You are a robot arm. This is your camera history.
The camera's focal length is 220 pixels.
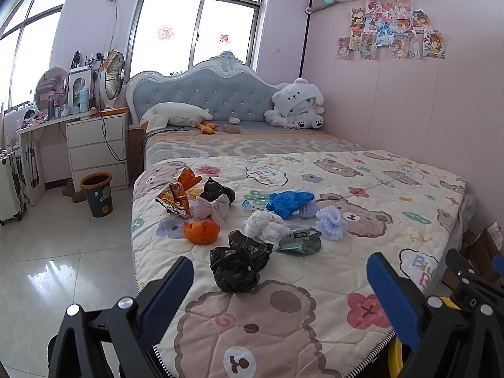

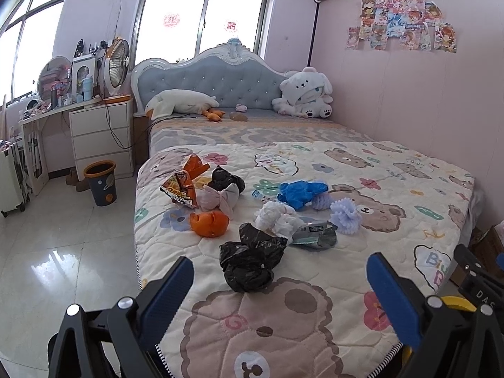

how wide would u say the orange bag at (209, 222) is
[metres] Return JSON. {"answer_m": 0.044}
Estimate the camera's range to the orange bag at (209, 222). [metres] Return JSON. {"answer_m": 0.334}
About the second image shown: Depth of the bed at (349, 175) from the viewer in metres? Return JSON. {"answer_m": 0.752}
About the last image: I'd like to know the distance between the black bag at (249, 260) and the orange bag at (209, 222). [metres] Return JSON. {"answer_m": 0.120}
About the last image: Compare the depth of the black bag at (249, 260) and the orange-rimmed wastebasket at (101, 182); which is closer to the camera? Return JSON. {"answer": "black bag"}
